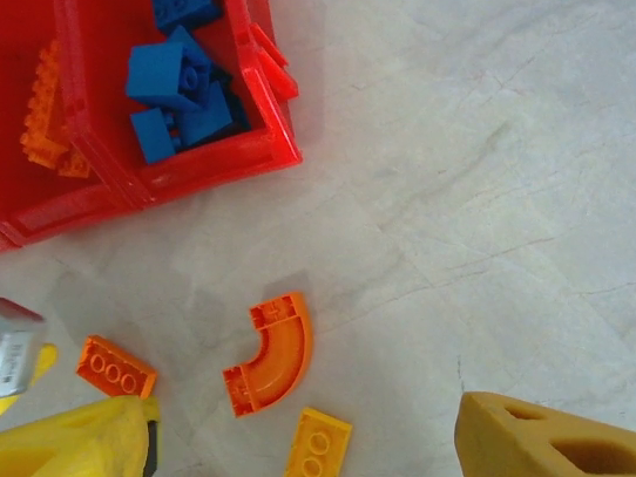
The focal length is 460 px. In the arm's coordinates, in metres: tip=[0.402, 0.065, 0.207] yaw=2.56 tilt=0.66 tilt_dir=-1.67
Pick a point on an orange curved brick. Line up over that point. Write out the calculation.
Orange curved brick: at (276, 354)
Where the gripper would land: (409, 338)
Error right in the image: about -0.083 m
Error up in the image: about -0.010 m
Image right, in the arm's axes = (cos(yaw), sin(yaw)) = (cos(2.56), sin(2.56)) = (-0.836, 0.549)
Image up, in the arm's axes = (-sin(yaw), cos(yaw)) = (-0.549, -0.836)
Move = error right * image right + error up * image up = -0.083 * (-0.836, 0.549) + (-0.010) * (-0.549, -0.836) = (0.075, -0.037) m
Goal = tip + move = (0.402, 0.065) + (0.075, -0.037) = (0.477, 0.028) m
Distance to move = sqrt(0.075^2 + (-0.037)^2) = 0.084 m
Lined up already (within 0.02 m)? 0.084 >= 0.02, so no
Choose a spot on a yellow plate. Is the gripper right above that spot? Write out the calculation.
Yellow plate: at (312, 464)
Where the gripper would land: (409, 338)
Error right in the image: about -0.061 m
Error up in the image: about -0.077 m
Image right, in the arm's axes = (cos(yaw), sin(yaw)) = (cos(2.56), sin(2.56)) = (-0.836, 0.549)
Image up, in the arm's axes = (-sin(yaw), cos(yaw)) = (-0.549, -0.836)
Move = error right * image right + error up * image up = -0.061 * (-0.836, 0.549) + (-0.077) * (-0.549, -0.836) = (0.093, 0.031) m
Goal = tip + move = (0.402, 0.065) + (0.093, 0.031) = (0.495, 0.096) m
Distance to move = sqrt(0.093^2 + 0.031^2) = 0.098 m
Lined up (within 0.02 m)? 0.098 >= 0.02, so no
